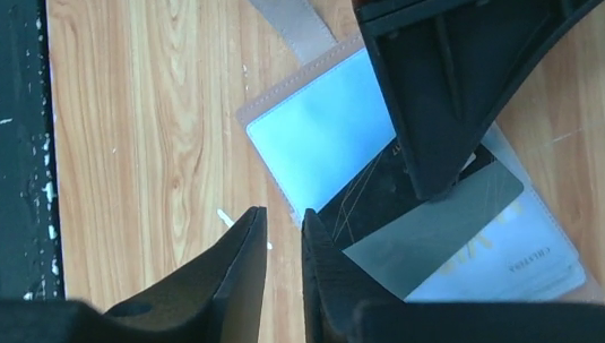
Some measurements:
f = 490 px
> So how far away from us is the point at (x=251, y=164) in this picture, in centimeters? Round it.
About 25cm.
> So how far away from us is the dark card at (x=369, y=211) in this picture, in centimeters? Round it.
About 22cm.
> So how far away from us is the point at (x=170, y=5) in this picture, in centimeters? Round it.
About 26cm.
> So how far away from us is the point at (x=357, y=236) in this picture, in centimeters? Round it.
About 22cm.
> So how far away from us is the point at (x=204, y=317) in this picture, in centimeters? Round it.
About 7cm.
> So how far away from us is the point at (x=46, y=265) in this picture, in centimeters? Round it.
About 28cm.
